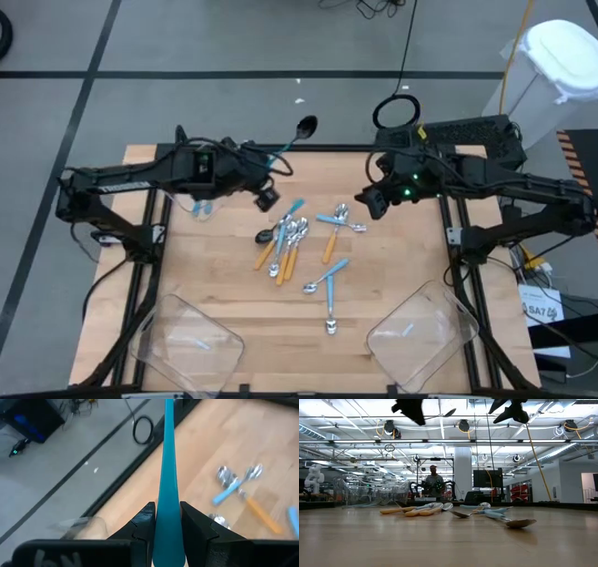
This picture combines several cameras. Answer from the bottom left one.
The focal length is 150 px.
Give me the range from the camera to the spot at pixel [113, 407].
~2038 mm
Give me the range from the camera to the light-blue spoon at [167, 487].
~96 mm
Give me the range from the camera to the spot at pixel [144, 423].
~1634 mm
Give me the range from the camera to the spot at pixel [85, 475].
~1615 mm
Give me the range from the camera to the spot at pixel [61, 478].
~1678 mm
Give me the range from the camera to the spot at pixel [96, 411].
~2071 mm
